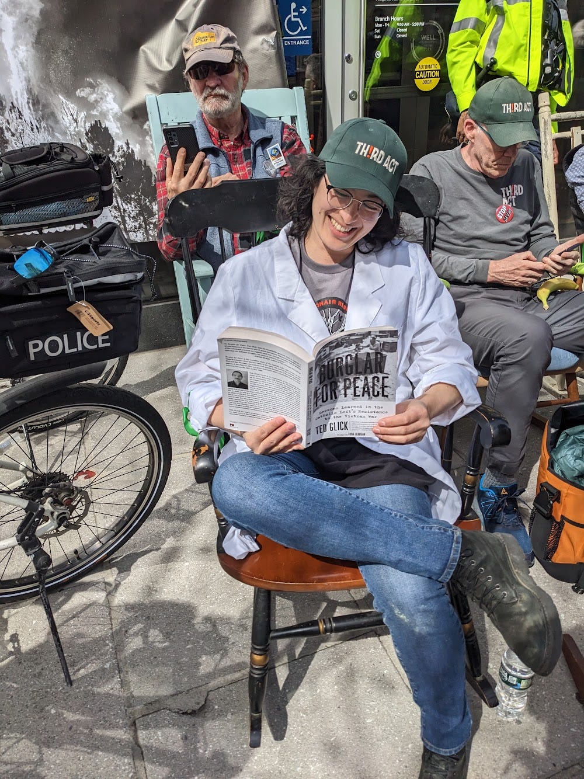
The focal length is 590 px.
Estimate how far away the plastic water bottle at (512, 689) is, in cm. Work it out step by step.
Edge pixels: (515, 654), (500, 717)
Actual size ~ 18.6 cm
Size in pixels = sqrt((515 - 500)**2 + (717 - 654)**2) = 65 px
Depth = focal length * actual size / size in pixels = 590 * 18.6 / 65 = 168.8 cm
